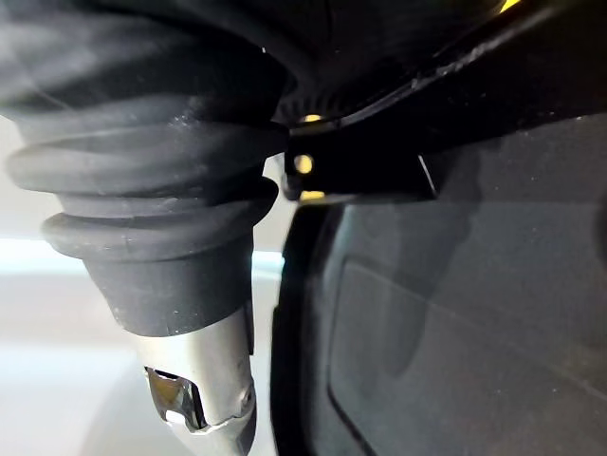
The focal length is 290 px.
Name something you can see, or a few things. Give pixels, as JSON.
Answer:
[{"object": "housing", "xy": [455, 314]}]

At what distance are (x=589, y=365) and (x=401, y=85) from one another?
105mm

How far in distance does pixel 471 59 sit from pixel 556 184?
45mm

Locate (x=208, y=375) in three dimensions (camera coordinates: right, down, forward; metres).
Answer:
(-0.027, 0.041, 0.087)

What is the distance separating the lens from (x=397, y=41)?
0.067 metres

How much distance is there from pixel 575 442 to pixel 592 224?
8.0cm

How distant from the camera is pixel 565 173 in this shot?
82 millimetres

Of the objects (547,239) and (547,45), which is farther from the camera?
(547,239)

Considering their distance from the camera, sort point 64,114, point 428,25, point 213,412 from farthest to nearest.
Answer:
point 213,412 → point 428,25 → point 64,114

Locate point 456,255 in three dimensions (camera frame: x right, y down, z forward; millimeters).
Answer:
(69, 7, 123)

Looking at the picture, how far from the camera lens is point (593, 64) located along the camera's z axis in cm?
6.0

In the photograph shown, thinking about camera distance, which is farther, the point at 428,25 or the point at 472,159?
the point at 472,159

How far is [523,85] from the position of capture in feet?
0.257

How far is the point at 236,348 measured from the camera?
3.48 inches

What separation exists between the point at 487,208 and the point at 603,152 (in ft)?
0.123

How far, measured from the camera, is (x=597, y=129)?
74mm

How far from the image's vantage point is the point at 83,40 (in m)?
0.037

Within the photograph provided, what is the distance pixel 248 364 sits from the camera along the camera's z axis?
98mm
